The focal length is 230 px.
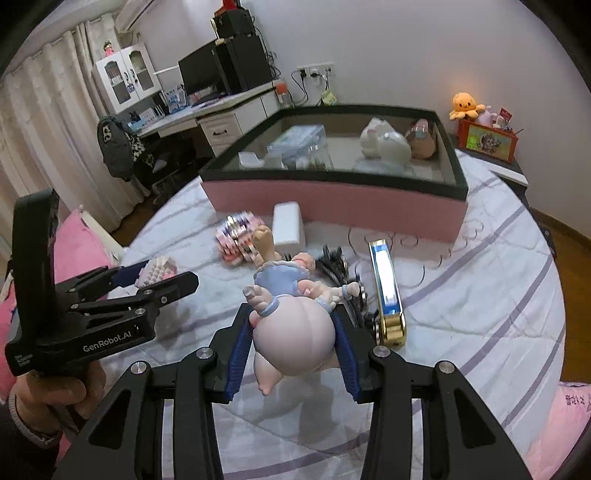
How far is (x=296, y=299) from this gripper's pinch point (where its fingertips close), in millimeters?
31

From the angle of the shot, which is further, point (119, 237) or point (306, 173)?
point (119, 237)

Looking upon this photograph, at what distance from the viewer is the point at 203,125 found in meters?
1.123

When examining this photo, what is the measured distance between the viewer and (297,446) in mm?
101

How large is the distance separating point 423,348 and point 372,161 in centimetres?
22.3

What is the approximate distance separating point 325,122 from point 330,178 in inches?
9.35

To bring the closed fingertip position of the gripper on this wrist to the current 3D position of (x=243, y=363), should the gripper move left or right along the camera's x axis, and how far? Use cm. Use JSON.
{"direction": "left", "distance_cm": 2.1}

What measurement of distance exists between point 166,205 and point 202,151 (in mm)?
2180

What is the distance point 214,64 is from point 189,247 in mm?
1626

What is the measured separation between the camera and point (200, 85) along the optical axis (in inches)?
51.25

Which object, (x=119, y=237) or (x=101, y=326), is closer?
(x=101, y=326)

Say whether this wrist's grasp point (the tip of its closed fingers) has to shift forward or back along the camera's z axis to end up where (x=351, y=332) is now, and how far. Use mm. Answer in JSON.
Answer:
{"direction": "back", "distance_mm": 41}

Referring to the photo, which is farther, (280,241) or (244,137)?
(244,137)

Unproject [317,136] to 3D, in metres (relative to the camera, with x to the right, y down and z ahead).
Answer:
(0.039, -0.171, 0.303)

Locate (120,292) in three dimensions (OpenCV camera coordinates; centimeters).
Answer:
(-21.2, 4.9, 22.3)

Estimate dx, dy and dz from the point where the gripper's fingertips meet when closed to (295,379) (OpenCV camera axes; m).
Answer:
(0.002, 0.046, 0.004)

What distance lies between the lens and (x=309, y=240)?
0.212 metres

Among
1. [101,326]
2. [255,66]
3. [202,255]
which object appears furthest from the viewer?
[255,66]

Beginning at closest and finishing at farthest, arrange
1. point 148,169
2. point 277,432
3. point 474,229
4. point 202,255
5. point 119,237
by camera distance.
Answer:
1. point 277,432
2. point 474,229
3. point 202,255
4. point 148,169
5. point 119,237

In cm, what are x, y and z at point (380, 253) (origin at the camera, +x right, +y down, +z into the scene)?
(6.7, 0.0, 16.1)

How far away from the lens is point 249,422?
4.60 inches

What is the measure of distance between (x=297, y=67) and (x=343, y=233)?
1447 mm

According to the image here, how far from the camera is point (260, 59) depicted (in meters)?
1.017

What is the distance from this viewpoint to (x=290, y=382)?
132 millimetres

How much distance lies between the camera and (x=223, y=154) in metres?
0.271

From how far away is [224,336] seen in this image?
0.286 feet

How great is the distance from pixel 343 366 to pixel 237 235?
0.154 m
